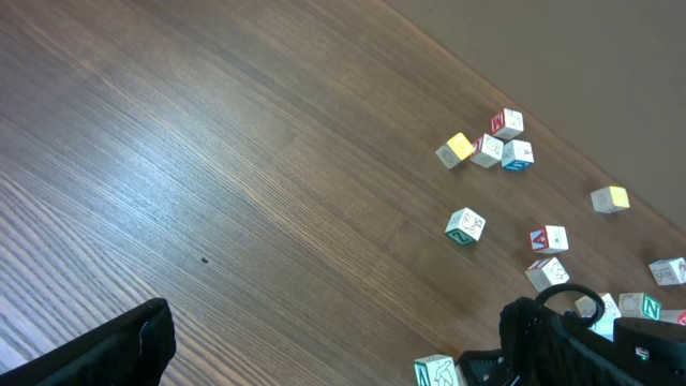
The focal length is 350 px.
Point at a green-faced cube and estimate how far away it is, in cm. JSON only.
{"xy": [467, 223], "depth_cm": 40.5}
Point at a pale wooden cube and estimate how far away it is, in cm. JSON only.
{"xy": [608, 197], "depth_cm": 49.5}
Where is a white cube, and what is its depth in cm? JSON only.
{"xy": [547, 273], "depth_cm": 41.2}
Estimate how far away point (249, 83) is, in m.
0.423
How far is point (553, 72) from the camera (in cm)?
48.4
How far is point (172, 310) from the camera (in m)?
0.319
